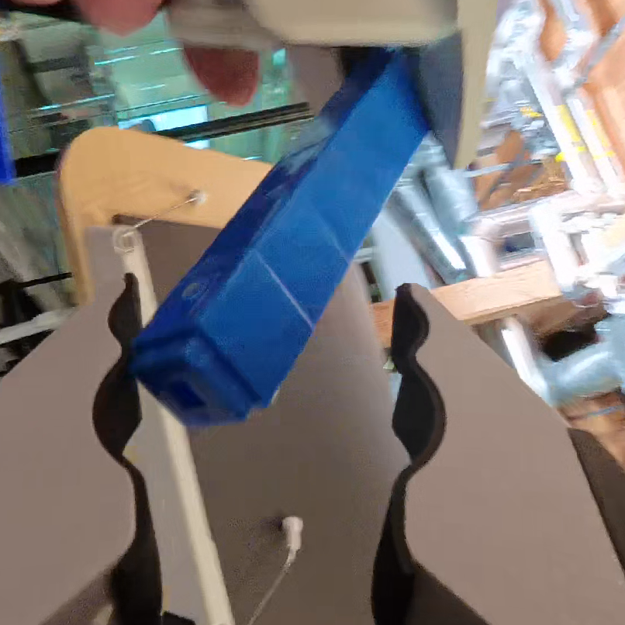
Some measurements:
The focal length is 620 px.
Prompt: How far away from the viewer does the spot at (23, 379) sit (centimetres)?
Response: 9.6

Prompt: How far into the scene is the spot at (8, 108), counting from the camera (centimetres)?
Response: 438.6

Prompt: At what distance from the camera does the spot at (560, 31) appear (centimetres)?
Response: 345.4

